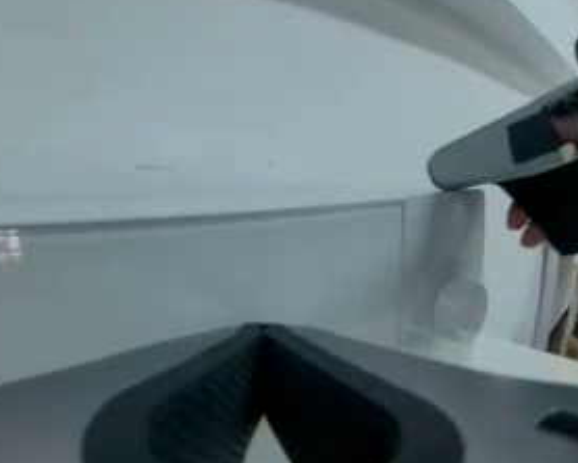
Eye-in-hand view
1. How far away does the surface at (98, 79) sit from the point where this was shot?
31.9 centimetres
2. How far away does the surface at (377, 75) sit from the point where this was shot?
57.0 centimetres
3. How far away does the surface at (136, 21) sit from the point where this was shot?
32.6 centimetres
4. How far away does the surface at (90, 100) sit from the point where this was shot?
31.8 centimetres
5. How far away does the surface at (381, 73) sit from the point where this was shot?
57.5 centimetres
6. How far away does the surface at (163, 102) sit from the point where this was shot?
36.7 centimetres
